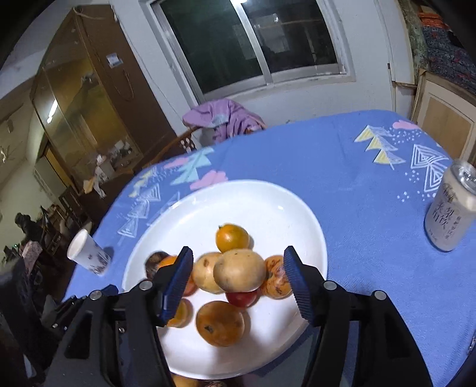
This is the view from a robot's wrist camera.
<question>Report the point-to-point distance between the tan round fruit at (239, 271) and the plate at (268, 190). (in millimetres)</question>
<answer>132</answer>
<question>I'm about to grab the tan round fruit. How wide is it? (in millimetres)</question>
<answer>43</answer>
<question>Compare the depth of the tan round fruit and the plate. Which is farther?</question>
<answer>plate</answer>
